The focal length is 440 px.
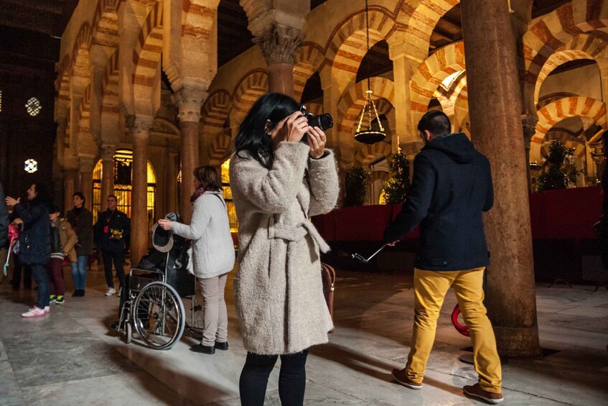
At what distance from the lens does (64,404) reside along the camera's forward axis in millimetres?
2193

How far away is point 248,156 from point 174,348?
7.61 ft

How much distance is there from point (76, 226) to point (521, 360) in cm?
581

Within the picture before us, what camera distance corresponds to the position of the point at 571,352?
294 cm

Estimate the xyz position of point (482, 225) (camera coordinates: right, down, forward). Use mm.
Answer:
(901, 113, 2230)

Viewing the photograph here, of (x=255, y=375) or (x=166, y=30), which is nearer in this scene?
(x=255, y=375)

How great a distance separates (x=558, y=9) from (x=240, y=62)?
30.1 feet

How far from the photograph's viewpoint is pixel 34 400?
2.24 m

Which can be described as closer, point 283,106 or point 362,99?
point 283,106

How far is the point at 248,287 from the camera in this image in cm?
140

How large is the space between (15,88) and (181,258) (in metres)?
17.0

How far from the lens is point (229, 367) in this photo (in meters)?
2.79

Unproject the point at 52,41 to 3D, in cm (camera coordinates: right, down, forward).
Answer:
(-958, -614, 1675)

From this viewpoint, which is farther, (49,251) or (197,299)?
(197,299)

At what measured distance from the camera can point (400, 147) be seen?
31.7 ft

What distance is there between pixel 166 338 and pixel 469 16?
10.7ft

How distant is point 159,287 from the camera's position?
129 inches

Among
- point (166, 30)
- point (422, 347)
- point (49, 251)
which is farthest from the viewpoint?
point (166, 30)

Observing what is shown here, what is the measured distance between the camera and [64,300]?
225 inches

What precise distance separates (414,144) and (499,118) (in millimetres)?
6641

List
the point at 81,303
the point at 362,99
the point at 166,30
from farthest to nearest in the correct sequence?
the point at 362,99 > the point at 166,30 > the point at 81,303

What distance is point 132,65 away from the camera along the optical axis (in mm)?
9633

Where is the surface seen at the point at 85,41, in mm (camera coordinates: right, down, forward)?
(-6068, -4491, 12250)
